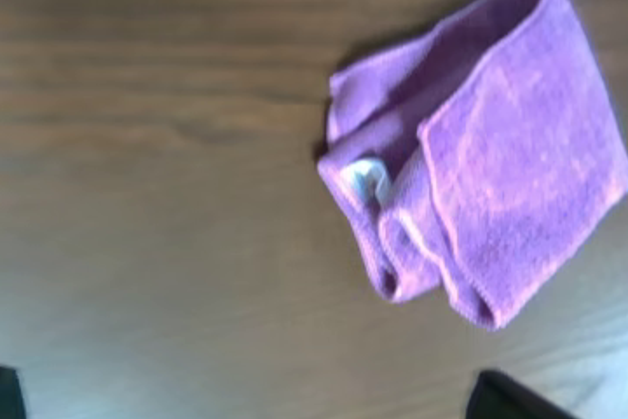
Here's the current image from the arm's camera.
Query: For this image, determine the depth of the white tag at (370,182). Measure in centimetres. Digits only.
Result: 26.8
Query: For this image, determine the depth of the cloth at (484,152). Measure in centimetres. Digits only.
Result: 26.4
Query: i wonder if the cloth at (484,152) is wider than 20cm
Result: No
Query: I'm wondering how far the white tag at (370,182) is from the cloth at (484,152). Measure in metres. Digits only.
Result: 0.054
